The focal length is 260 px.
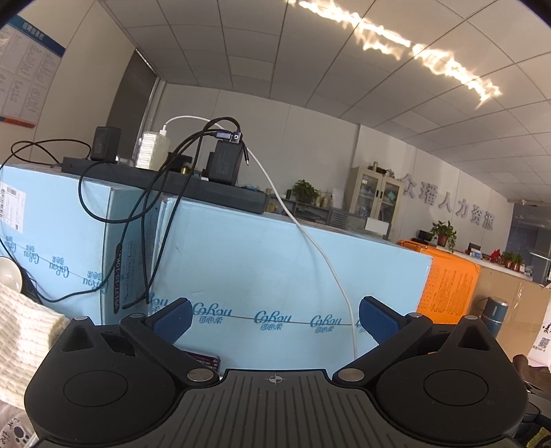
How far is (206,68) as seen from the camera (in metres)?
2.866

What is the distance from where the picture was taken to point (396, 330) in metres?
0.095

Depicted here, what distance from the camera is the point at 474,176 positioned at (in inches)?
155.61

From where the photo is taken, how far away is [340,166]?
3.865 metres

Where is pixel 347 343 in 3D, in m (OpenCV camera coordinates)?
(0.116, 0.175, 0.390)

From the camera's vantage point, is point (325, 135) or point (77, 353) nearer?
point (77, 353)

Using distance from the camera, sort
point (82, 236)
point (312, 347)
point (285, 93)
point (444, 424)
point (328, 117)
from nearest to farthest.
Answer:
1. point (444, 424)
2. point (82, 236)
3. point (312, 347)
4. point (285, 93)
5. point (328, 117)

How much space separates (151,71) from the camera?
9.517 feet

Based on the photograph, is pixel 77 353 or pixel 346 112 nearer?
pixel 77 353

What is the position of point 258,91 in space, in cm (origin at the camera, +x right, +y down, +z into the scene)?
(-28.8, -221.5, 346.9)

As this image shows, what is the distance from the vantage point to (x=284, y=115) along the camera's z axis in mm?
3692

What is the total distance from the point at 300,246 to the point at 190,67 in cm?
368.0

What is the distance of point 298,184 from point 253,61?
1.844m

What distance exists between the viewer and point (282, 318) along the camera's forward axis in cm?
34.5

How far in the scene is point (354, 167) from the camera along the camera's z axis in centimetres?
385.0

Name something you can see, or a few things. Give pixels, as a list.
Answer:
- wall notice board [26,65]

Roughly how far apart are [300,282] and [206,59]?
3352mm

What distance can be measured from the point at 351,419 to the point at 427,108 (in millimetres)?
3395
